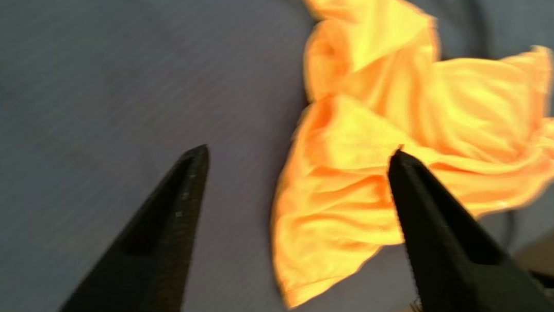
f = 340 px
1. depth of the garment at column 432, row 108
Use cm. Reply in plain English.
The depth of the garment at column 432, row 108 is 38.9 centimeters.
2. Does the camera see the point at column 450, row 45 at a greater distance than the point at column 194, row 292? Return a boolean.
true
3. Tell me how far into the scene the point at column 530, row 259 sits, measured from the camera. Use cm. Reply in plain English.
Along the camera's viewing axis, the point at column 530, row 259 is 125.1 centimeters out.
